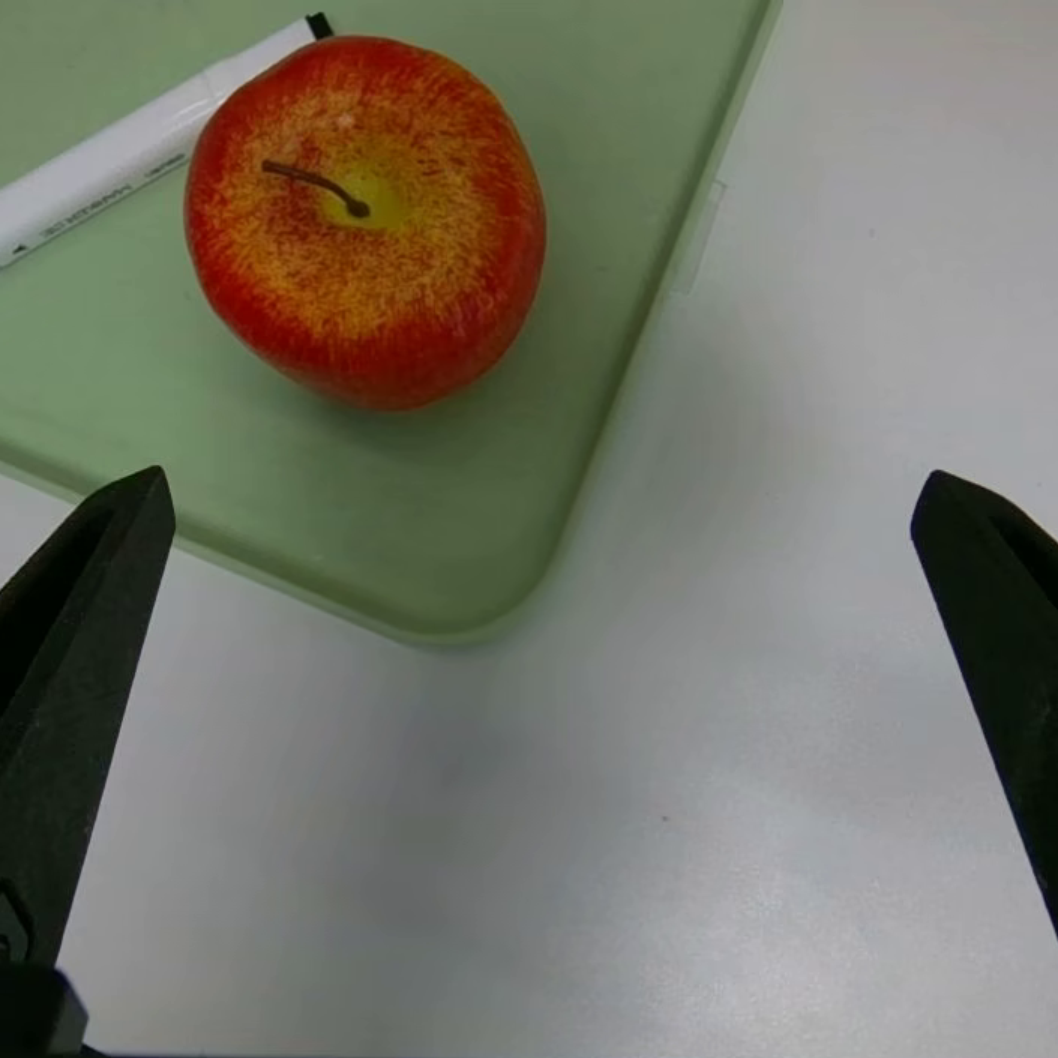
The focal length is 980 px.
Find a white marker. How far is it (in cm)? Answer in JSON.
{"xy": [137, 147], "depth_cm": 26.3}
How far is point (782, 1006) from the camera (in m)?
0.240
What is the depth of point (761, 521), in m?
0.247
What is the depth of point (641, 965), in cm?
24.6
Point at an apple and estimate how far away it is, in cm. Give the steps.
Location: (363, 185)
Endpoints: (273, 67), (464, 385)
Apparent size = √((464 − 273)² + (385 − 67)²) = 371 px
Physical size ≈ 7.6 cm
Depth = focal length × physical size ÷ apparent size = 980 × 7.6 ÷ 371 = 20.1 cm
